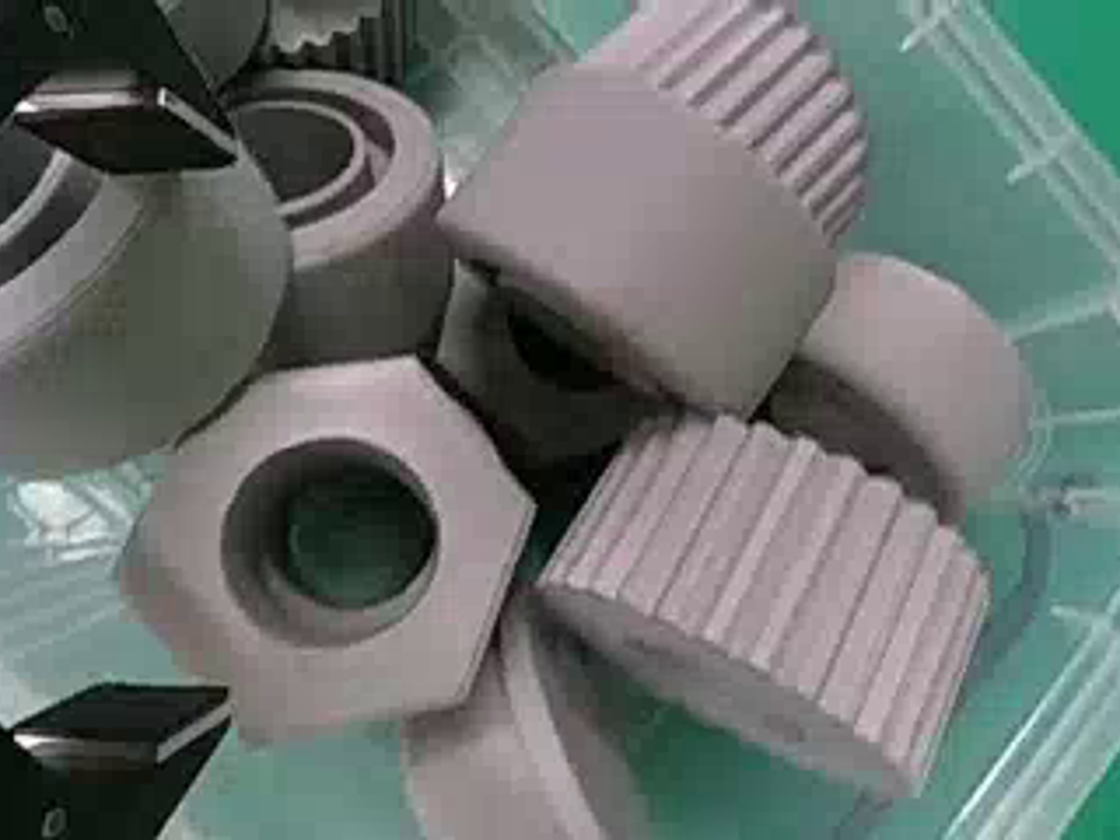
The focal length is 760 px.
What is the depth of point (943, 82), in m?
0.207
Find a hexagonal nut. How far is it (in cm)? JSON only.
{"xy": [327, 663], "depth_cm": 18.5}
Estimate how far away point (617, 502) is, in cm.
18.7
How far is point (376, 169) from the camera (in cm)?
23.0
